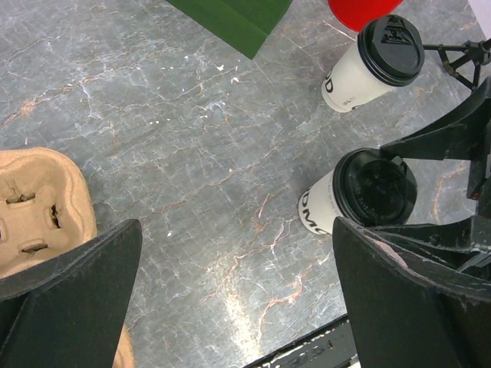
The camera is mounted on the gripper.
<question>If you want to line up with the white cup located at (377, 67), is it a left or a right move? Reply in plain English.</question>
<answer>Easy: right.</answer>
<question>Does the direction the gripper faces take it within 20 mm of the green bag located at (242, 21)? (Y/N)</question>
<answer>N</answer>
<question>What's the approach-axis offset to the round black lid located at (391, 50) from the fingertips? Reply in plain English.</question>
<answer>About 283 mm.</answer>
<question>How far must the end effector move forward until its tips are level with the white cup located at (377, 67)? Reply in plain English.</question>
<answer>About 265 mm along the axis.</answer>
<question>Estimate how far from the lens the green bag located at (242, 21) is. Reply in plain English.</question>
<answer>409 mm.</answer>
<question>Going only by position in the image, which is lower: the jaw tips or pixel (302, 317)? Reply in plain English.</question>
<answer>Pixel (302, 317) is lower in the image.</answer>
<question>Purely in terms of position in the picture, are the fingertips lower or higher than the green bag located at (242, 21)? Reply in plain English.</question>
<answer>The fingertips are lower in the picture.</answer>
